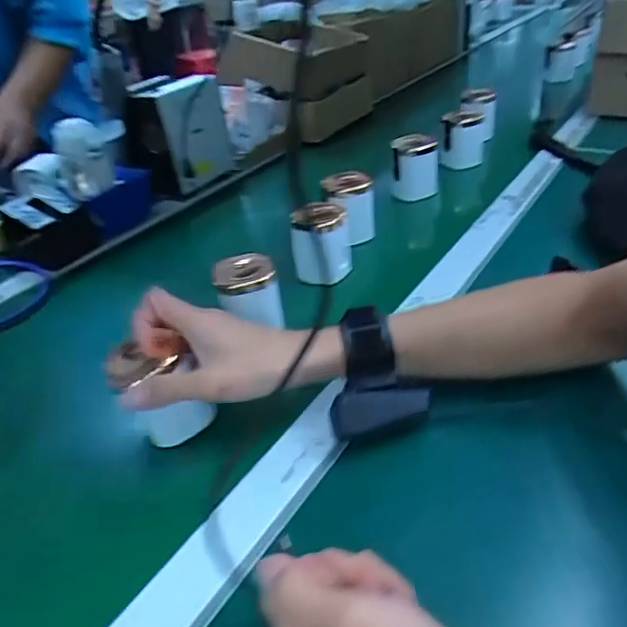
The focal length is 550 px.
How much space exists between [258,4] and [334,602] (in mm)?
1177

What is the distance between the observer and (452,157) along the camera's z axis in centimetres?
81.3

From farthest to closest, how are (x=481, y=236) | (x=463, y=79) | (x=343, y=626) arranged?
(x=463, y=79) → (x=481, y=236) → (x=343, y=626)

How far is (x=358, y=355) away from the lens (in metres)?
0.39

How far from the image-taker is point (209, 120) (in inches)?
32.46

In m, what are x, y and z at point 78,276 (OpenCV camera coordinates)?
(-0.292, -0.046, 0.679)

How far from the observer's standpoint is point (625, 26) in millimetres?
921

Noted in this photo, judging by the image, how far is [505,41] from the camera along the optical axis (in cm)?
206.4

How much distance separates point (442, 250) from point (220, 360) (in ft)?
1.75

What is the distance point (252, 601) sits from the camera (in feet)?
1.06

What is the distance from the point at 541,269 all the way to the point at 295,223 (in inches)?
12.19

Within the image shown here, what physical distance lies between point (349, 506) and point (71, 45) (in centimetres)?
107.4

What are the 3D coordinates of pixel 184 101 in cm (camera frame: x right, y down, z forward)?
(-18.2, -29.9, 77.1)

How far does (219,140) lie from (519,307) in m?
0.61

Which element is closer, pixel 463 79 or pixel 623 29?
pixel 623 29

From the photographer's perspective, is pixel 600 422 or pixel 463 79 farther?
pixel 463 79

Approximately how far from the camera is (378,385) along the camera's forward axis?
38.9 cm

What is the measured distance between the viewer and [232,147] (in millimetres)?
895

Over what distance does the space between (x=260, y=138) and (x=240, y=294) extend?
2.005 ft

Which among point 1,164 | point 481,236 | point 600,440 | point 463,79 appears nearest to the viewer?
point 600,440

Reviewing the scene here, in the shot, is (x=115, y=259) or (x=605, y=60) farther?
(x=605, y=60)

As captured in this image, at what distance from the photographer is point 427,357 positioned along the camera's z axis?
399 millimetres

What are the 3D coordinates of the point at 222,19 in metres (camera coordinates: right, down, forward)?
(-0.196, -0.631, 1.171)
